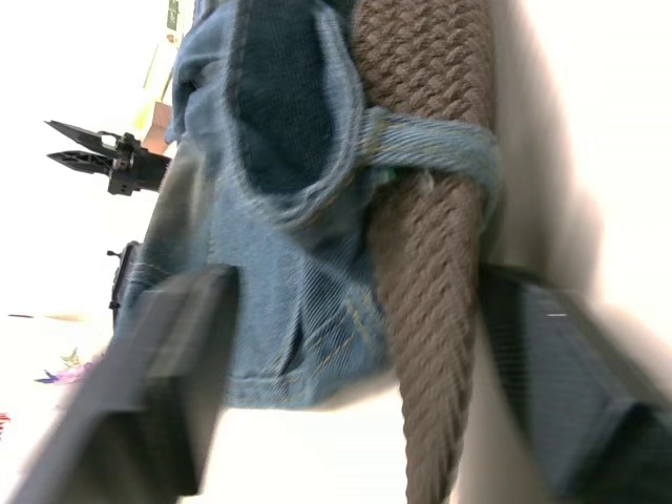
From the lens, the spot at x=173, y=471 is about 6.1 cm away.
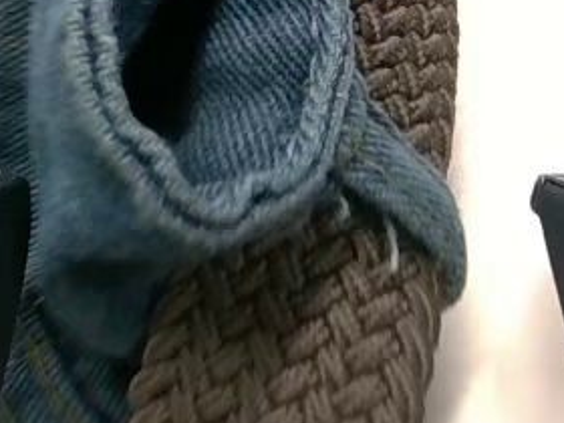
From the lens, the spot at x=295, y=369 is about 8.9 cm away.
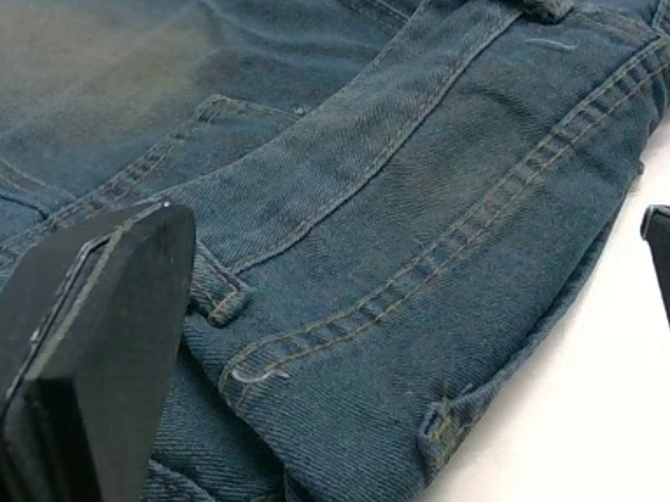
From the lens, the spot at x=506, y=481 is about 16.5 cm away.
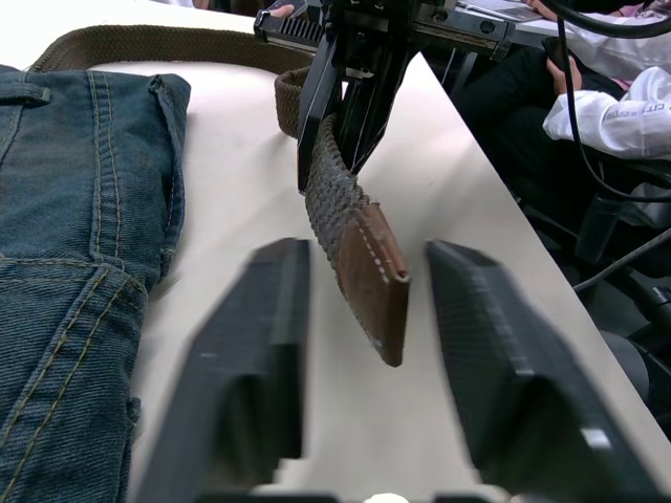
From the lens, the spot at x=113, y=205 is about 18.8 cm away.
